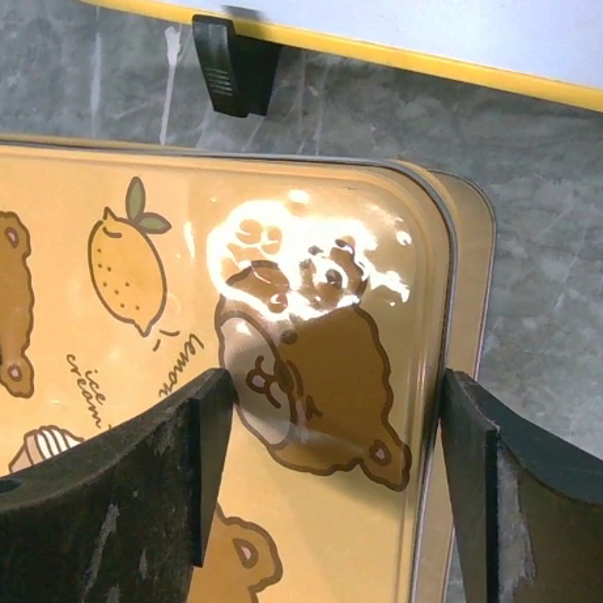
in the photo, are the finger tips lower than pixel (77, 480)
no
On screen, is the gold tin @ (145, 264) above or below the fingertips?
above
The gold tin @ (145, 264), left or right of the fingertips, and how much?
left: 2.0 in
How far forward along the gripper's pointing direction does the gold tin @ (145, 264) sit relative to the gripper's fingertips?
1.0 in
